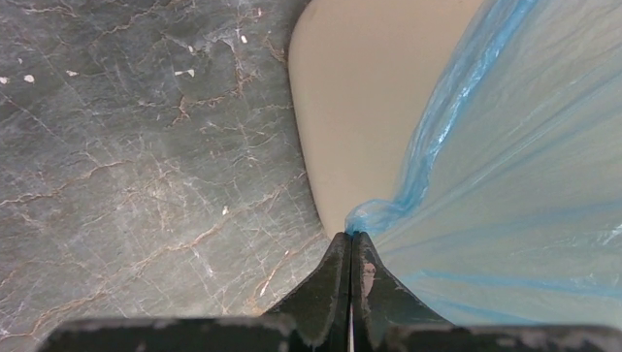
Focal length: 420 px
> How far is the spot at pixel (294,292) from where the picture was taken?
91 millimeters
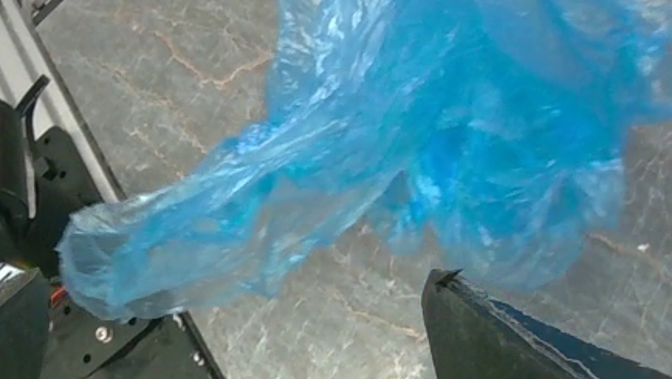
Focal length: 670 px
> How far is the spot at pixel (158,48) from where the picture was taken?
501 millimeters
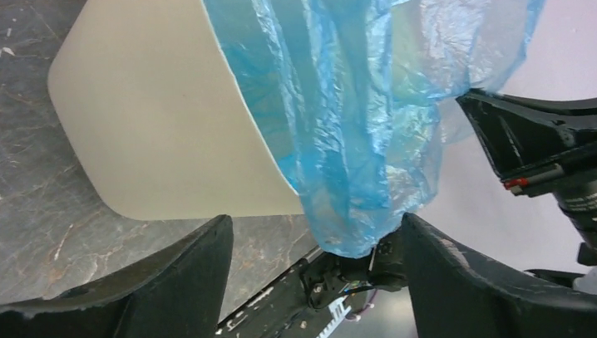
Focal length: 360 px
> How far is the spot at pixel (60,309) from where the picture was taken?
59 millimeters
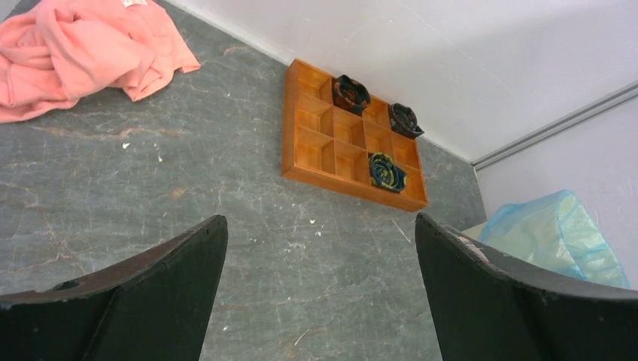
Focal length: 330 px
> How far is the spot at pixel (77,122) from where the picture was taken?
429 millimeters
